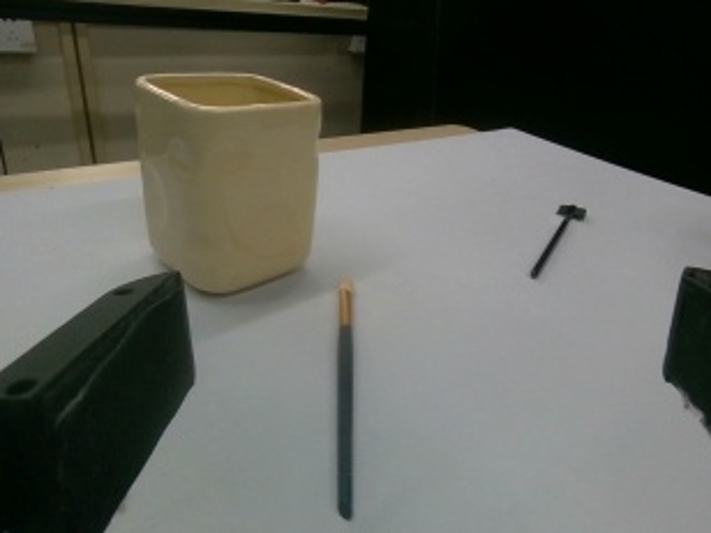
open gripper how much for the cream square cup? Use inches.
3.9 in
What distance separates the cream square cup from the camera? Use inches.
10.0 in
